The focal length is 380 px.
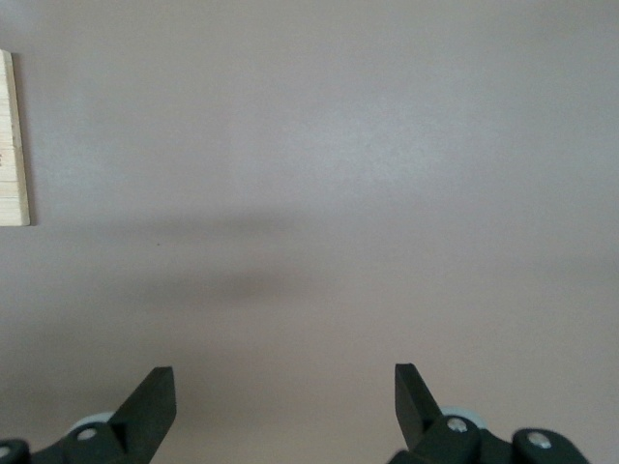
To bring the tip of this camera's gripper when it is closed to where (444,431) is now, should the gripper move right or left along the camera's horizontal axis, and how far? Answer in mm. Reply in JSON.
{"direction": "right", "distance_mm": 47}

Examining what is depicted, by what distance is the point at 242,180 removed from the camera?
0.540 m

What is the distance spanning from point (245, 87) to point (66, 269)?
1.243 ft

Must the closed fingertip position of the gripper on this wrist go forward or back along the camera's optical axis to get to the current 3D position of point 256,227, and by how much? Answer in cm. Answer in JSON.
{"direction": "forward", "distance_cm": 38.7}

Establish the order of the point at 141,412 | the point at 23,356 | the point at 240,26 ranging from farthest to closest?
1. the point at 23,356
2. the point at 240,26
3. the point at 141,412

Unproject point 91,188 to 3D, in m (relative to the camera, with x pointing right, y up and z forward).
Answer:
(-0.320, 0.065, 0.540)

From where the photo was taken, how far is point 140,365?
0.579 m

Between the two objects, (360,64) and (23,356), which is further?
(23,356)

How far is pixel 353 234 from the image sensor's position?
553 millimetres

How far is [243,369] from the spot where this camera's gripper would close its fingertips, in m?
0.456

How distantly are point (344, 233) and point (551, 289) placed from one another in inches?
13.00

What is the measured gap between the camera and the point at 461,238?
55.6 cm

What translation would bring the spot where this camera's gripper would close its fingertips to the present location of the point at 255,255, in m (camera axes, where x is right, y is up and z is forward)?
(-0.072, 0.027, 0.393)

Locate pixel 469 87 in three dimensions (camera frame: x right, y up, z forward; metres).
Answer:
(0.222, 0.206, 0.524)

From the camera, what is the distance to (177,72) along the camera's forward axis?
1.698ft

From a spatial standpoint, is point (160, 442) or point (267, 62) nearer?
point (160, 442)

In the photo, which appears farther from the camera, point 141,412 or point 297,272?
point 297,272

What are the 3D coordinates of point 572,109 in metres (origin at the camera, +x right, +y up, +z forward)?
(0.371, 0.177, 0.529)

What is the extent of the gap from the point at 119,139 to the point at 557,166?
634mm

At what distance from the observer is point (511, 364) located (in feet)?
1.920

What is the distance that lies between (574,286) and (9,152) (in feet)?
2.772

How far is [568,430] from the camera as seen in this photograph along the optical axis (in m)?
0.602

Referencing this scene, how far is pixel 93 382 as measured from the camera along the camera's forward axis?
0.582m

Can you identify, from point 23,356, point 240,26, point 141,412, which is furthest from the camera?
point 23,356

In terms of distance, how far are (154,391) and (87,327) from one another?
53.3 centimetres

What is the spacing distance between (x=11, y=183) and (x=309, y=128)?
42.6 cm

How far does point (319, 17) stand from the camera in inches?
20.02
